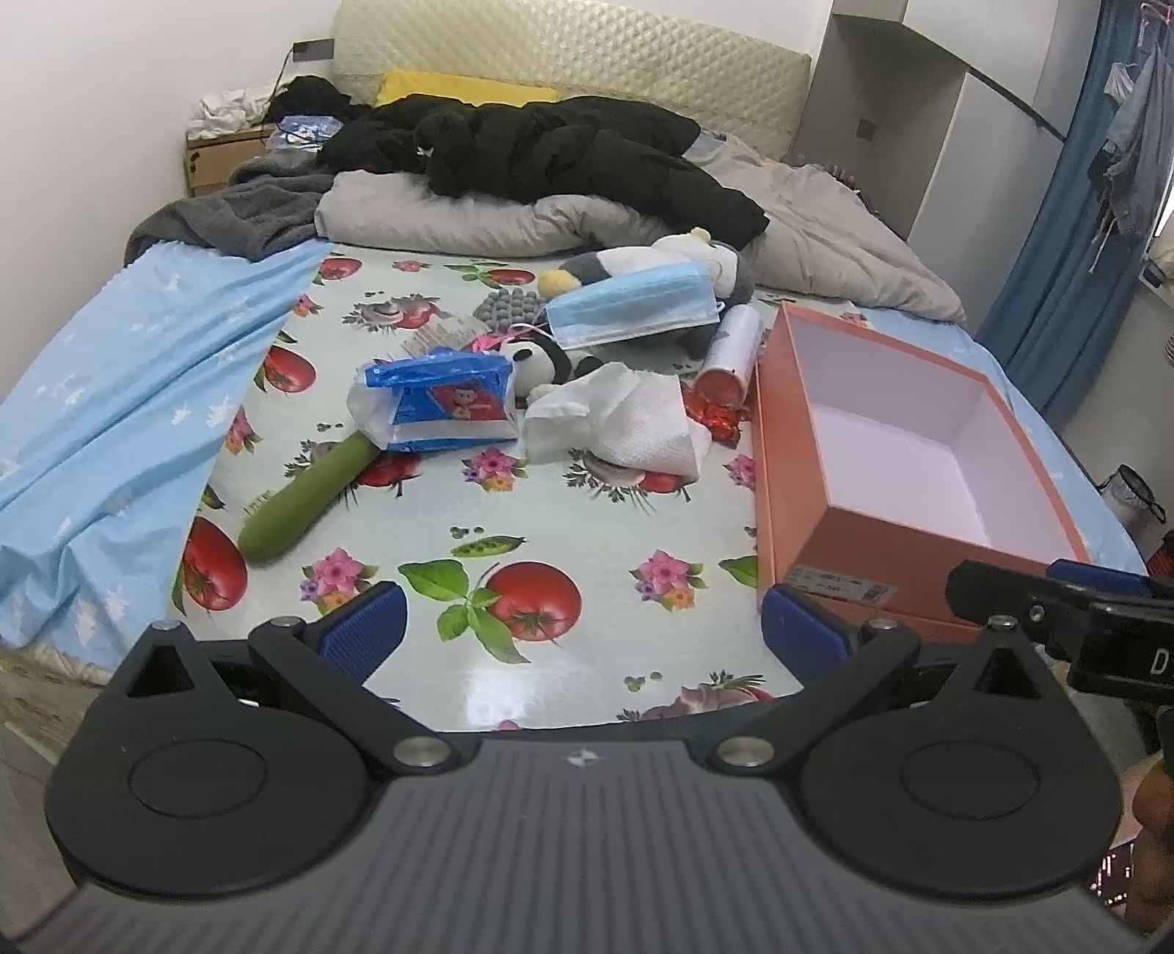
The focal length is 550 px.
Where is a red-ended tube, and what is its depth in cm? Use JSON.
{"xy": [727, 353], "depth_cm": 60.4}
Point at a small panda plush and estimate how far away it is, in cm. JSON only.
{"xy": [540, 360], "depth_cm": 53.0}
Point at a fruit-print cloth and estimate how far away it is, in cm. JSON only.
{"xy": [470, 514], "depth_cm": 43.9}
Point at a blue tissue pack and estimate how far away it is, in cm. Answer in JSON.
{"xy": [441, 401], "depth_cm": 47.3}
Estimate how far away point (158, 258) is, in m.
0.693
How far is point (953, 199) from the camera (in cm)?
164.7
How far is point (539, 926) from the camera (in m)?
0.034
